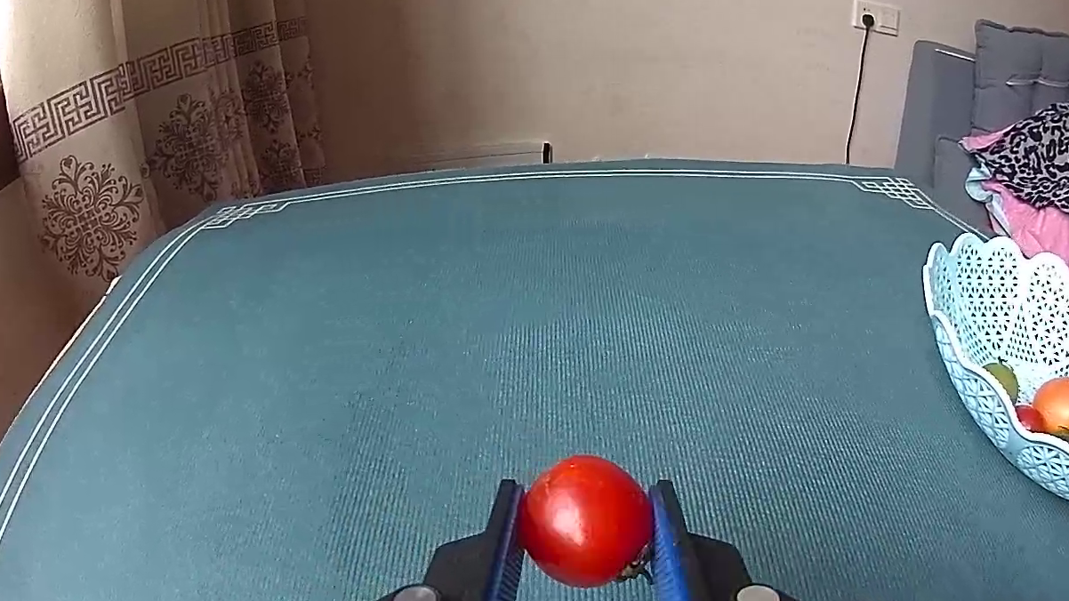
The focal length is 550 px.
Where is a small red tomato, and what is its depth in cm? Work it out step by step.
Location: (585, 518)
Opposite edges: (539, 566), (629, 476)
Span in pixels = √((629 − 539)² + (566 − 476)²) = 127 px
Actual span ≈ 2.7 cm
Depth = focal length × actual span / span in pixels = 550 × 2.7 / 127 = 11.7 cm
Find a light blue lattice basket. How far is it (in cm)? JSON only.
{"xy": [995, 302], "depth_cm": 28.1}
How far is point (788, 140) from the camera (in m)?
1.445
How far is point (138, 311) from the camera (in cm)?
29.9
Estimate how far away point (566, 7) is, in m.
1.151
